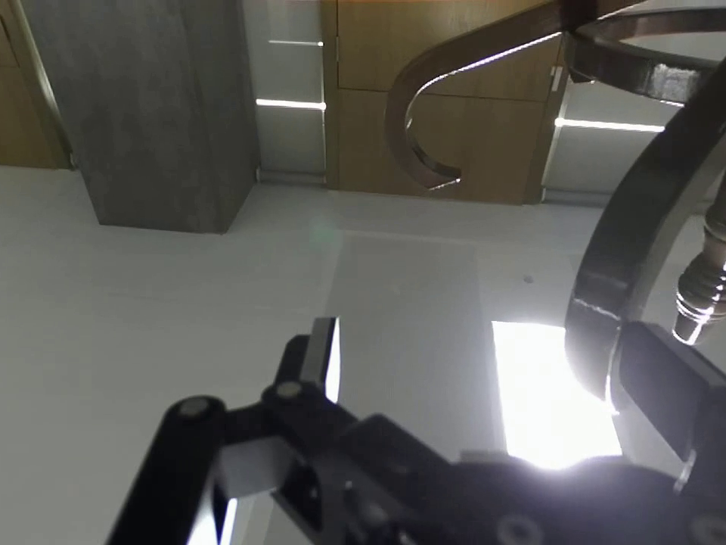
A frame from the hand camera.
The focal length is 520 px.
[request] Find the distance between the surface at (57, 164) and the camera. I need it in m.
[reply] About 2.733 m.
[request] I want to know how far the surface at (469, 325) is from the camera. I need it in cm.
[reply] Somewhere near 122.0 cm.
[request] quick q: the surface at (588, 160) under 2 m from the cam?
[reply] No
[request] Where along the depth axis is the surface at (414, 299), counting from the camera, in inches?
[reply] Depth: 51.0 in.
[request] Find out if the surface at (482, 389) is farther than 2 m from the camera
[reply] No
